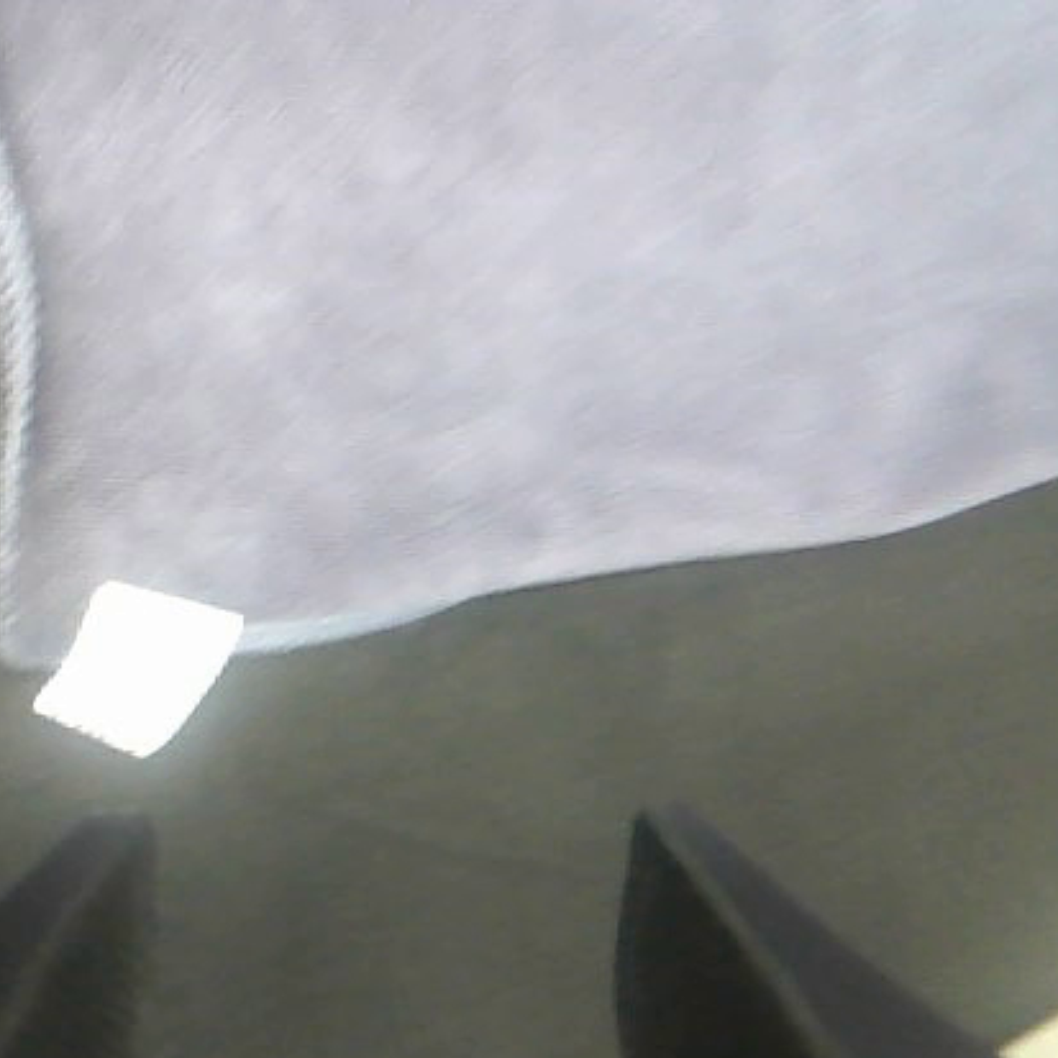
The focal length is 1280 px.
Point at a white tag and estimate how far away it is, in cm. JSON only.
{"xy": [147, 654], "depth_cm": 22.6}
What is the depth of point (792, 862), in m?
0.286
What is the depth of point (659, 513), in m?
0.267
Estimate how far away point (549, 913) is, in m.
0.262
